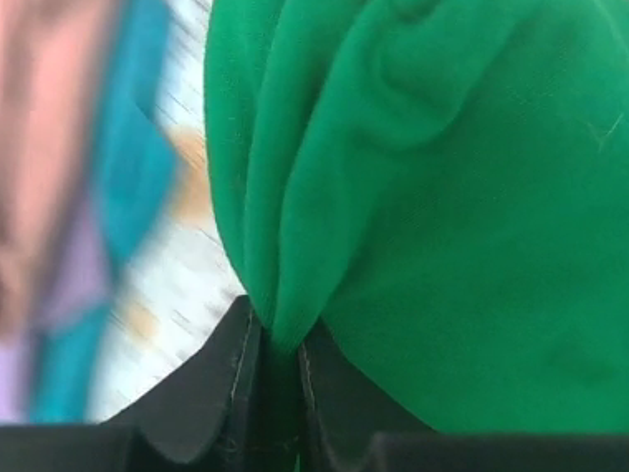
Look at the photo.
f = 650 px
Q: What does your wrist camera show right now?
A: A dark gripper is pinching a piece of green fabric, with blurry pink, purple and teal material off to the left.
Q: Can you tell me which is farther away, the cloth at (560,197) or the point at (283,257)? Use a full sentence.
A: When the cloth at (560,197) and the point at (283,257) are compared by camera distance, the farther is the cloth at (560,197).
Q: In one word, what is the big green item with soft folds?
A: Cloth
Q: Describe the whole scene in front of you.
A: Your dark gripper jaws are closed around a gathered fold of green fabric that fills most of the view. To the left, out of focus, there is pinkish, purple and teal material that looks like more fabric. Between them is a pale surface with some blurry tan or yellowish patches.
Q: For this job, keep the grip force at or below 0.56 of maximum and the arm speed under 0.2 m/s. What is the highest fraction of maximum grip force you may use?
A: You may use up to 0.56 of maximum grip force.
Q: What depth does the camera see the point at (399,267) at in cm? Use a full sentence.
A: The point at (399,267) lies at roughly 15.4 cm from the camera.
